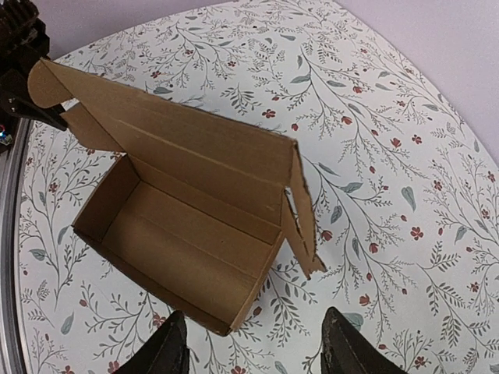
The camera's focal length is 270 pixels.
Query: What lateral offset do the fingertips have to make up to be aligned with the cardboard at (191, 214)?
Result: Left by 6.2 cm
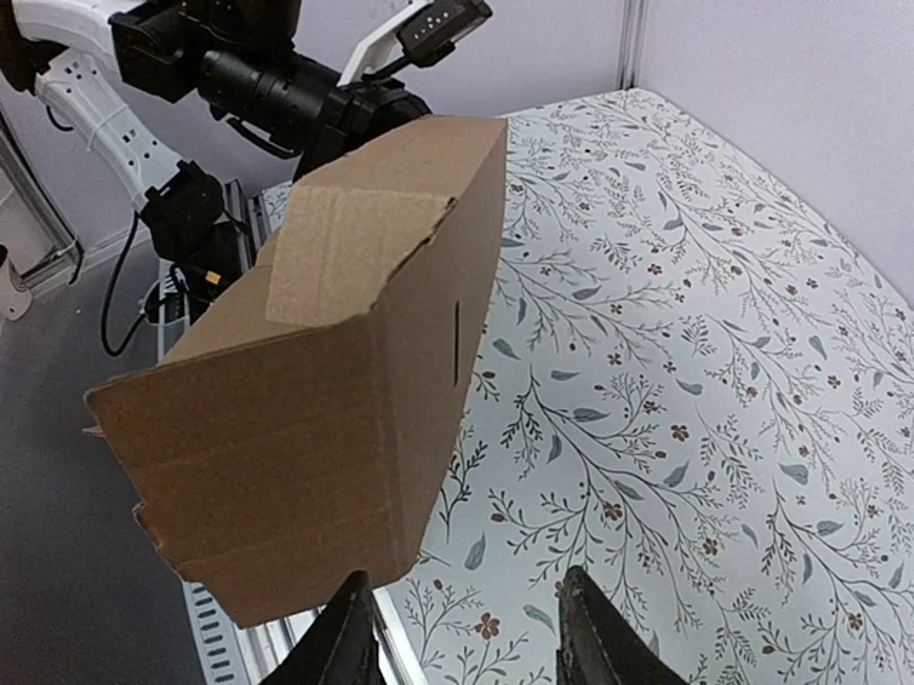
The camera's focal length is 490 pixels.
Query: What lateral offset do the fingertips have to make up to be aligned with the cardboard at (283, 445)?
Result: Left by 3.2 cm
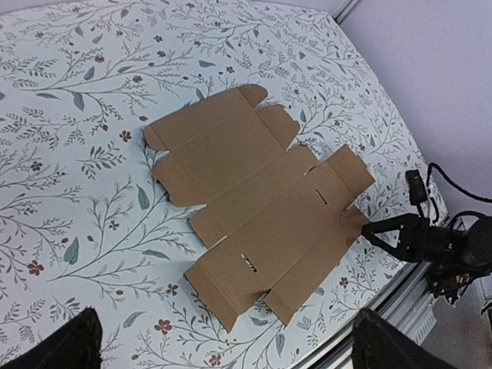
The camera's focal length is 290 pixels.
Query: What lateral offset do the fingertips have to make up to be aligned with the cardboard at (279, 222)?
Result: Right by 7.5 cm
